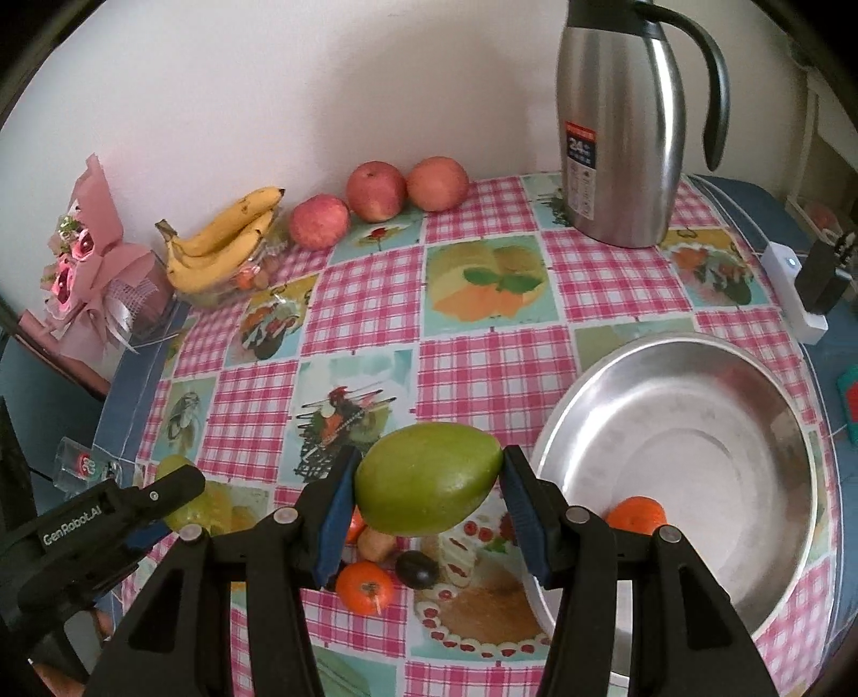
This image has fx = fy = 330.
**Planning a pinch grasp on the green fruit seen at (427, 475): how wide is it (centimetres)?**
around 4.7 centimetres

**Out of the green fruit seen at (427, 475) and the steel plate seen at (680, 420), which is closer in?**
the green fruit

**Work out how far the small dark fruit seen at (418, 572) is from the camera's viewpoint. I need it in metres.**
around 0.170 metres

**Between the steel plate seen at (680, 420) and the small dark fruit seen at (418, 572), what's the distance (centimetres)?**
around 20.5 centimetres

